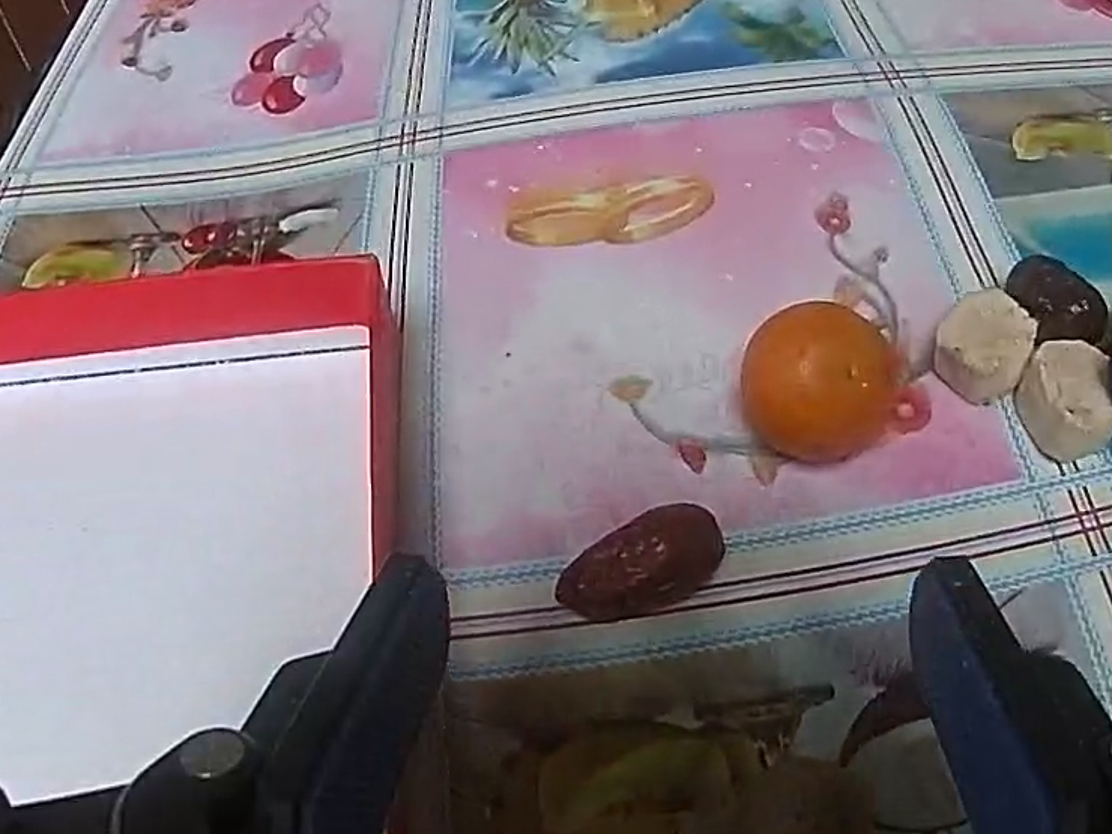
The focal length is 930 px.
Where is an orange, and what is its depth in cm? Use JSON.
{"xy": [819, 373], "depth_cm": 17.8}
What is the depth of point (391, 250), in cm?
23.4
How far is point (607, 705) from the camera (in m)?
0.161
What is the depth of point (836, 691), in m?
0.161
